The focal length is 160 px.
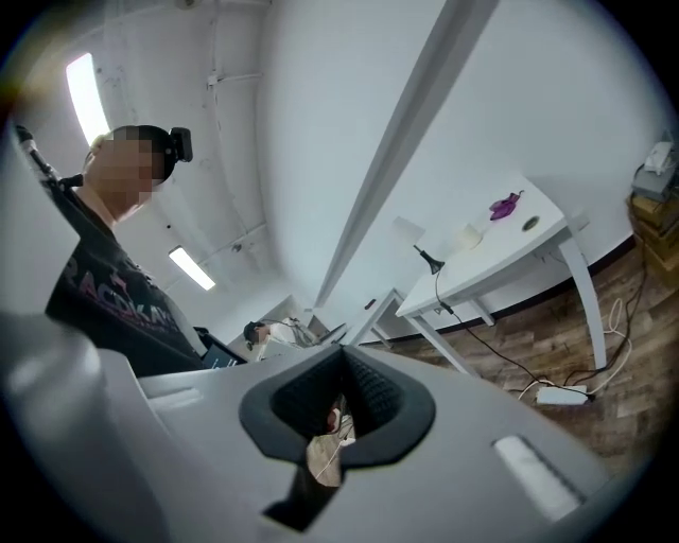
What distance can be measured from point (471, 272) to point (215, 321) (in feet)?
14.313

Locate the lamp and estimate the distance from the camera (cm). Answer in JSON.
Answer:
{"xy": [410, 232], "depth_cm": 78.3}

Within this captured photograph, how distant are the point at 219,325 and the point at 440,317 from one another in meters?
4.167

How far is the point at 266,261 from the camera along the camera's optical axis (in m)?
3.662

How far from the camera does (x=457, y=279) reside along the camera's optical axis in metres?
0.516

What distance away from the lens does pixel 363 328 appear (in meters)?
1.311

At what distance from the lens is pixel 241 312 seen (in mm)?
3258

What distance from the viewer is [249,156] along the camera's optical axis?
64.68 inches

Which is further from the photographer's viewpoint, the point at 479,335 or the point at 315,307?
the point at 315,307

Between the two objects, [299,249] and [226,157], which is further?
[299,249]

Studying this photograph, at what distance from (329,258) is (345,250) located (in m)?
0.206

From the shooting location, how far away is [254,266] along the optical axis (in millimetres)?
3570

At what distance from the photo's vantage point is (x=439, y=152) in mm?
696

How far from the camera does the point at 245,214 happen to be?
2.289 meters

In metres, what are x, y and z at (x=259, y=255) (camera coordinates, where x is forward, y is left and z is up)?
(3.258, 1.818, 0.251)

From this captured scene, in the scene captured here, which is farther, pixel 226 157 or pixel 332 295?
pixel 332 295

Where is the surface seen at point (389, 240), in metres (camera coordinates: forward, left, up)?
(1.320, -0.400, 0.224)

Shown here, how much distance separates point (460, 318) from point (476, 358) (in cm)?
41.0
